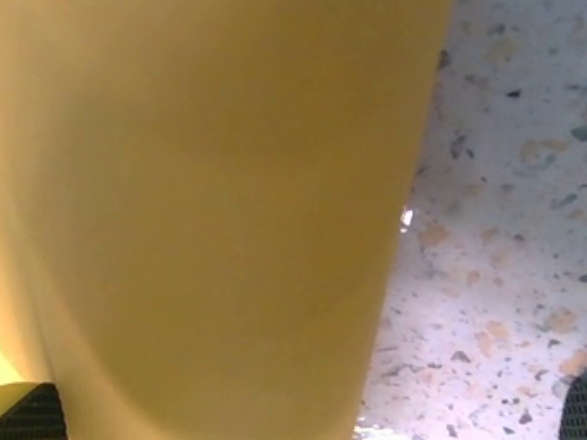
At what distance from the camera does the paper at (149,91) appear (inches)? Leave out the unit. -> 3.1
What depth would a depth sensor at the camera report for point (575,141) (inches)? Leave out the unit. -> 2.9
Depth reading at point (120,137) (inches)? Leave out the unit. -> 3.3
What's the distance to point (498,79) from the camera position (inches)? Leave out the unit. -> 2.8
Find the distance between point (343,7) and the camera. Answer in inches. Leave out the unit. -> 2.8
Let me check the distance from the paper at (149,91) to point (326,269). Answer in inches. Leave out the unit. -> 1.3
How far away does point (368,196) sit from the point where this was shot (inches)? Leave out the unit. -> 3.2
